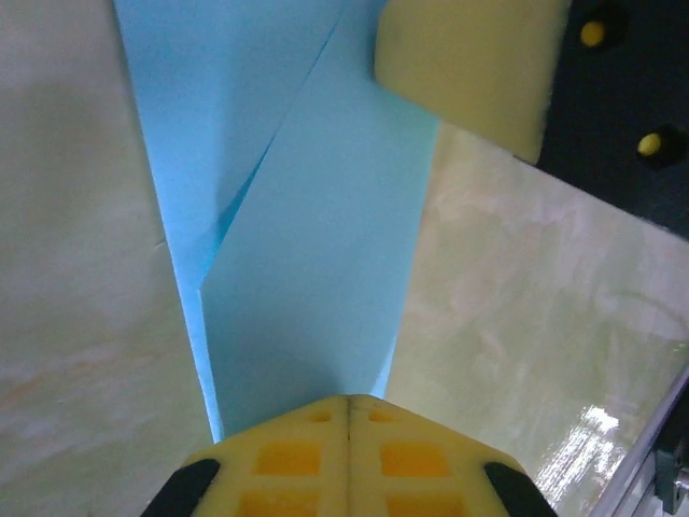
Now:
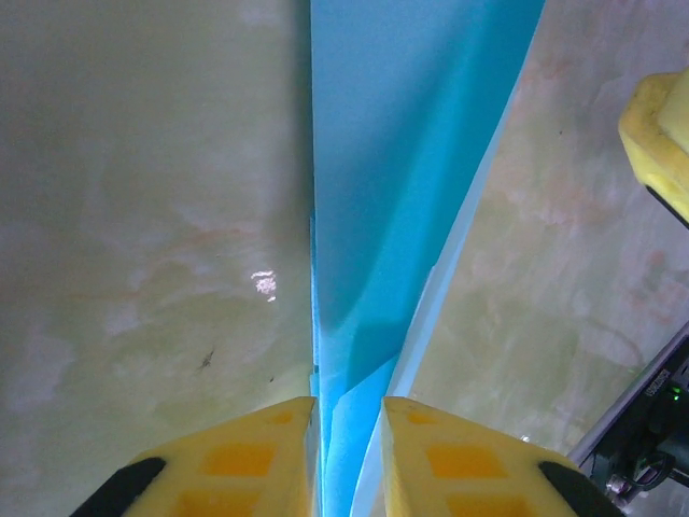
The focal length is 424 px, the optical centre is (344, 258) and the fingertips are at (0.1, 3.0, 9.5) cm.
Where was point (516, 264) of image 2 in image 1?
[511, 281]
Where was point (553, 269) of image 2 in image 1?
[562, 273]
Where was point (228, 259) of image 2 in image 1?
[78, 401]
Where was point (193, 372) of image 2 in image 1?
out of view
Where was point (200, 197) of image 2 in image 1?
[6, 338]
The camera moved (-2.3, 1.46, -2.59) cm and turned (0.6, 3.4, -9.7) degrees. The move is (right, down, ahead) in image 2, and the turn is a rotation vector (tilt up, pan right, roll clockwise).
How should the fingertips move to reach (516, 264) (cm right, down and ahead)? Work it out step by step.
In image 1: (511, 281)
Lens distortion: small
With the camera's turn undone = (511, 281) rotated by (-0.6, -3.4, 9.7) degrees = (476, 310)
Parallax in y = 310 - 264 = 46 px
Pixels from centre = 310 - 258 = 52 px
Depth = (focal length * move down - pixels from centre * move ahead) / parallax = (424 * 1.46 - 52 * (-2.59)) / 46 = (619.04 - (-134.68)) / 46 = 753.72 / 46 = 16.4 cm
Right of the camera = (x - centre x) * depth / focal length = (516 - 344) * 16.4 / 424 = 6.7 cm
Down from the camera = (y - centre y) * depth / focal length = (264 - 258) * 16.4 / 424 = 0.2 cm
From the fingertips = (right, down, depth) - fingertips = (6.7, 0.2, 16.4) - (0.1, 3.0, 9.5) = (6.6, -2.8, 6.9) cm
Is that point where the fingertips would close? no
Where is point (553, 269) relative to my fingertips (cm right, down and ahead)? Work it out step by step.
In image 1: (562, 273)
Lens distortion: small
With the camera's turn undone = (562, 273) rotated by (-0.6, -3.4, 9.7) degrees = (526, 310)
Parallax in y = 310 - 269 = 41 px
Pixels from centre = 310 - 258 = 52 px
Depth = (focal length * move down - pixels from centre * move ahead) / parallax = (424 * 1.46 - 52 * (-2.59)) / 41 = (619.04 - (-134.68)) / 41 = 753.72 / 41 = 18.4 cm
Right of the camera = (x - centre x) * depth / focal length = (553 - 344) * 18.4 / 424 = 9.1 cm
Down from the camera = (y - centre y) * depth / focal length = (269 - 258) * 18.4 / 424 = 0.5 cm
From the fingertips = (right, down, depth) - fingertips = (9.1, 0.5, 18.4) - (0.1, 3.0, 9.5) = (9.0, -2.5, 8.9) cm
Is that point where the fingertips would close? no
